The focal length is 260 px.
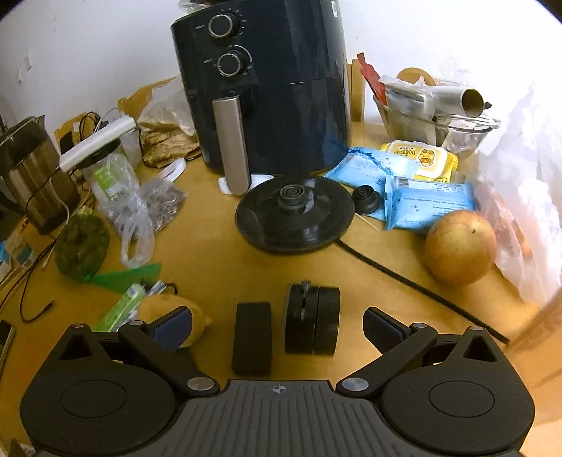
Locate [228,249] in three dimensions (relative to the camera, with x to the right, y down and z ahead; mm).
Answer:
(-63, 3, 298)

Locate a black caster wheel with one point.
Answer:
(313, 318)

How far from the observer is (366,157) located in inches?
12.91

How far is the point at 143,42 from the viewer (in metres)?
0.486

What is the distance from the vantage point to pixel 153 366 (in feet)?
0.203

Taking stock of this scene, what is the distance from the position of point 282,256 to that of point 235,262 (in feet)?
0.168

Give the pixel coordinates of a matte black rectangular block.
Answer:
[252,338]

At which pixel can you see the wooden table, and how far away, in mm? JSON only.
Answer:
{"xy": [211, 260], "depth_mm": 289}

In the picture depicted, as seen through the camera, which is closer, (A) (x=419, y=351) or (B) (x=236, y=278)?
(A) (x=419, y=351)

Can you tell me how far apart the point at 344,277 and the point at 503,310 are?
0.189 metres

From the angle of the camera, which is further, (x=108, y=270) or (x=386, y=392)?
(x=108, y=270)

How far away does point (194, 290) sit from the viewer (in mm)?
263

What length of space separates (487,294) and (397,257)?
0.117m

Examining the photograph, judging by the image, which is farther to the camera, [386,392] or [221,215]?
[221,215]

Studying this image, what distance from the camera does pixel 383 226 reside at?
30.1cm

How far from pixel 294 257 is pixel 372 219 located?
0.110 m

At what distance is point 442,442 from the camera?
1.32 inches

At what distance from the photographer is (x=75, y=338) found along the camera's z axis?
65mm

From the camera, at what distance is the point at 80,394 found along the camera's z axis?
0.041 m

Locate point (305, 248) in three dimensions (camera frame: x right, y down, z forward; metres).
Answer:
(0.023, 0.002, 0.276)
